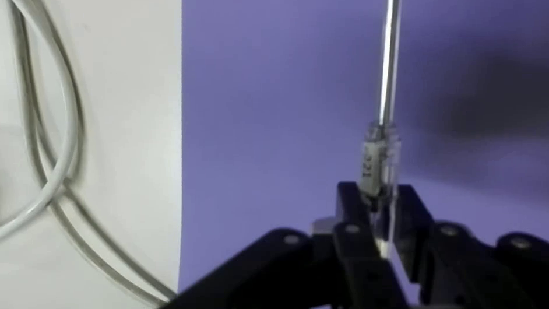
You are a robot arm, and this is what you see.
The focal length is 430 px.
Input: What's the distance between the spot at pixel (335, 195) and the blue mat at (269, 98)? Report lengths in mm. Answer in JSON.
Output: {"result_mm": 76}
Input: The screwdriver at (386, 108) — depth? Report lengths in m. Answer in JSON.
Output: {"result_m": 0.168}
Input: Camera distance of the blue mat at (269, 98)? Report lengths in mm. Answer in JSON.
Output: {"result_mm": 276}
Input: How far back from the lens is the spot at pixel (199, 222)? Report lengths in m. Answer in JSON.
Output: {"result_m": 0.313}
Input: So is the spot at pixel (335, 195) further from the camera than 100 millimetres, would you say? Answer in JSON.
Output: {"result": true}
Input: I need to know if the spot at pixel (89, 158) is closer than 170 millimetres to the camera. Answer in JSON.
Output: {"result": false}
